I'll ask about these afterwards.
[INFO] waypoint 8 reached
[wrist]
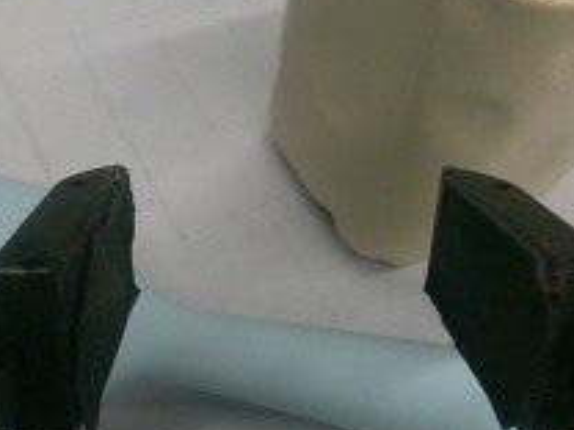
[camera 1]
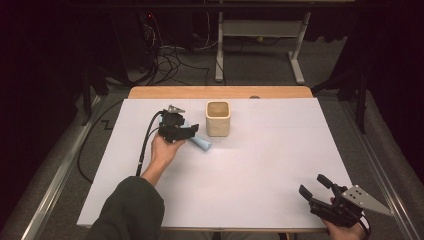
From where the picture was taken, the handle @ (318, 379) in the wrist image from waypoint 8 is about 6 in away.
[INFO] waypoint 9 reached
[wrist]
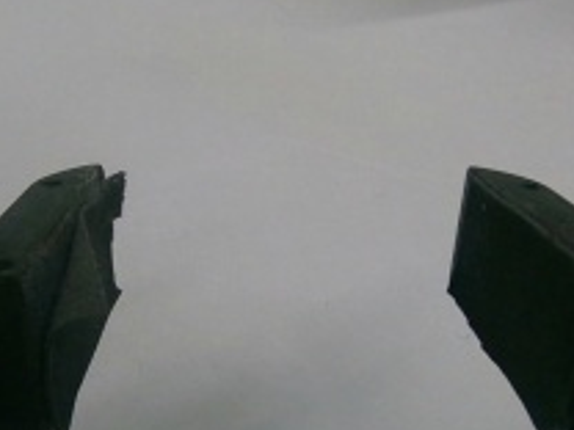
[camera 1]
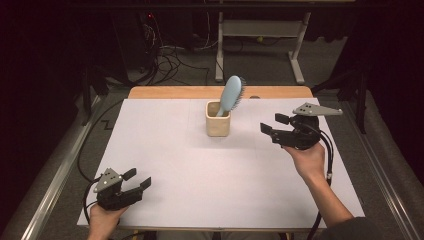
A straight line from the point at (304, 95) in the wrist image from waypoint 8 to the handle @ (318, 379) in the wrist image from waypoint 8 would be 3 in long.
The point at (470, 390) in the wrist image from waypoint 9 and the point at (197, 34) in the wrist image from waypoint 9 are 7 in apart.
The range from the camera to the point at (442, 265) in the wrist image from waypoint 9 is 7 in.
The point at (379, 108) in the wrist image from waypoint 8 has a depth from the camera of 6 in.
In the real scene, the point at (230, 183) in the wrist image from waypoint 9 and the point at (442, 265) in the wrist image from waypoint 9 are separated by 3 in, point to point.
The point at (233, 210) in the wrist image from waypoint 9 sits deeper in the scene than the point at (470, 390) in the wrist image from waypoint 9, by 1 in.
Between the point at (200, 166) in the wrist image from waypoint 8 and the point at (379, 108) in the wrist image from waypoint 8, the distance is 3 in.
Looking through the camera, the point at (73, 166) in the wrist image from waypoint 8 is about 8 in away.
